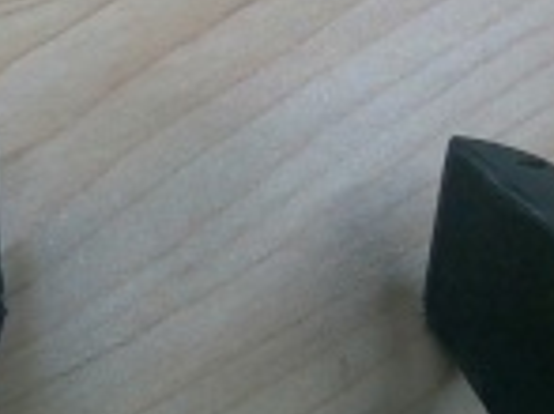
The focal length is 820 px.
Could you tell me how far apart the surface at (412, 58) and the surface at (179, 111) really are?
(a) 67 millimeters
(b) 38 millimeters
b
Between the surface at (96, 103) and the surface at (81, 39), how far is it? Measure in millimeters.
12 millimeters
In this picture, how far from the camera is the surface at (179, 111)?
(a) 191 millimeters
(b) 120 millimeters
(c) 304 millimeters
(d) 75 millimeters
b
What distance separates the surface at (88, 39) from the surface at (435, 77)?
(a) 53 millimeters
(b) 79 millimeters
(c) 24 millimeters
(d) 36 millimeters
a
